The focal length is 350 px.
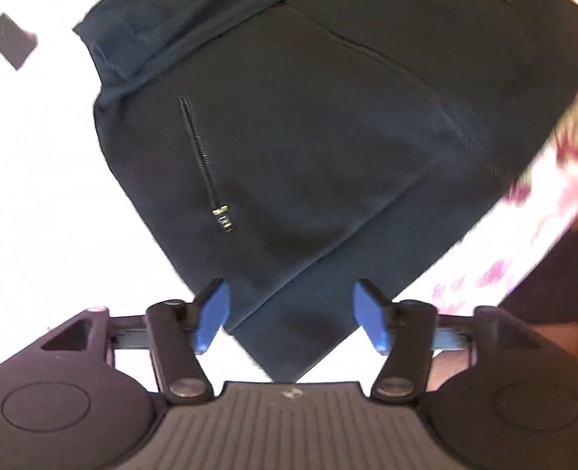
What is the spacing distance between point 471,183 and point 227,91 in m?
0.231

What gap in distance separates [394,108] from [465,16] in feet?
0.464

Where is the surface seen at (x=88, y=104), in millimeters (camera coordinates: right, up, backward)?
(-259, 161, -375)

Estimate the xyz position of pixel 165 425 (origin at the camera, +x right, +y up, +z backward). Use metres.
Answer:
(-0.020, -0.032, -0.050)

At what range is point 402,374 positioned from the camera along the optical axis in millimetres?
65

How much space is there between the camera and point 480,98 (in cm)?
23.5

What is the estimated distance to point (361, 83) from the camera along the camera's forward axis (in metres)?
0.269

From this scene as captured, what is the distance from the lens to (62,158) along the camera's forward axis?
14.22 inches

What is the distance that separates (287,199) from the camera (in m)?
0.262

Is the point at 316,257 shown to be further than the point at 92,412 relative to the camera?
Yes

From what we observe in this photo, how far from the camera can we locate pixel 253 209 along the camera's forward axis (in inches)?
10.56

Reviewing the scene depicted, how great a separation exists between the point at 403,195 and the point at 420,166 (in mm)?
26

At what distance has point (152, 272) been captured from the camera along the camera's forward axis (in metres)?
0.278

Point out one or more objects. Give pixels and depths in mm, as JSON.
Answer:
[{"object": "bed", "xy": [16, 183], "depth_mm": 386}]

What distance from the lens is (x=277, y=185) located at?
0.879ft

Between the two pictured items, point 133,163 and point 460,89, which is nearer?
point 460,89

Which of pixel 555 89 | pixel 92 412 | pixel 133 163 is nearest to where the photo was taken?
pixel 92 412

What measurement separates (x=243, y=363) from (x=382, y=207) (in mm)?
150
